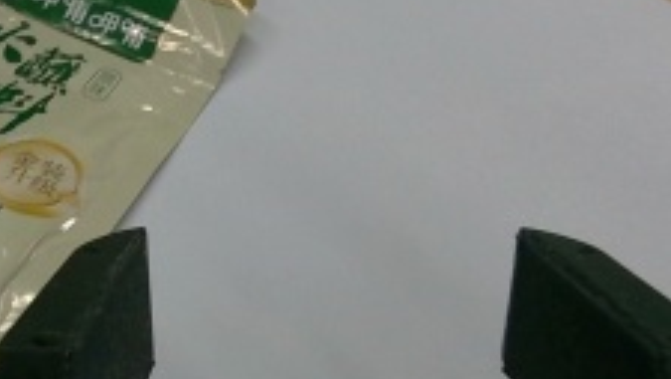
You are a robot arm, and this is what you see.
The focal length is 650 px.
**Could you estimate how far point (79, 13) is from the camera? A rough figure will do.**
Close to 24 centimeters.

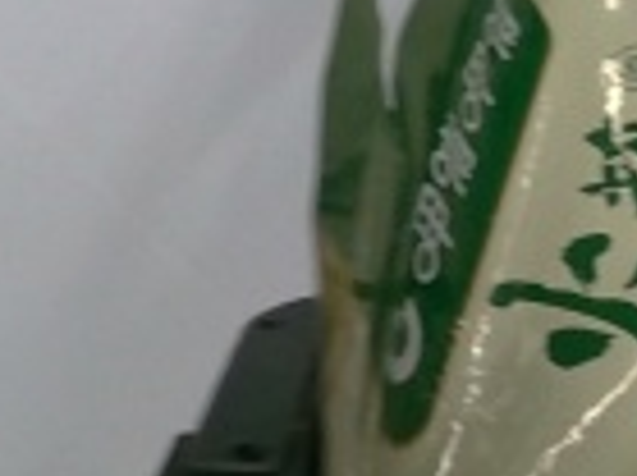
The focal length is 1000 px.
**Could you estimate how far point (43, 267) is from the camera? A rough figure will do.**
Close to 15 centimeters.

